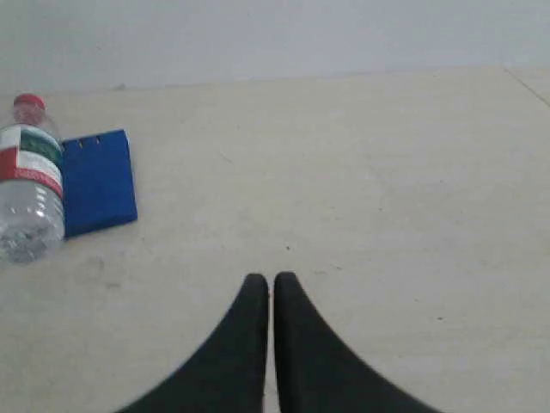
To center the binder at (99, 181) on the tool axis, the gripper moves 17.8 cm to the left and 7.6 cm down.
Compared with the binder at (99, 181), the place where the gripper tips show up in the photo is lower.
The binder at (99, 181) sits 37.5 cm from the gripper's fingertips.
